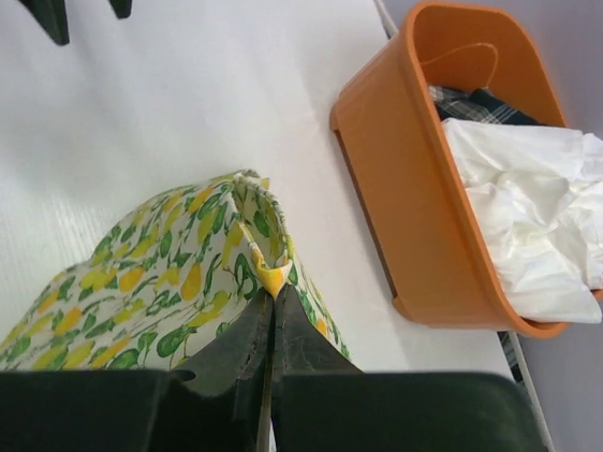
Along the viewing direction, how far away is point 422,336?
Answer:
56.5 cm
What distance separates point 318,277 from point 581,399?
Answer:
45.1 cm
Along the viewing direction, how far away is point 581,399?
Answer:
61.7 cm
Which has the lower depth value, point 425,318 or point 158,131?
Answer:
Point 158,131
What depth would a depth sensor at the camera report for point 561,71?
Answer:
56.5 cm
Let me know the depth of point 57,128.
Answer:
40.3 cm
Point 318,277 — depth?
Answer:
50.6 cm
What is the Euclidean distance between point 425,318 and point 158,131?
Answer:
38.0 cm
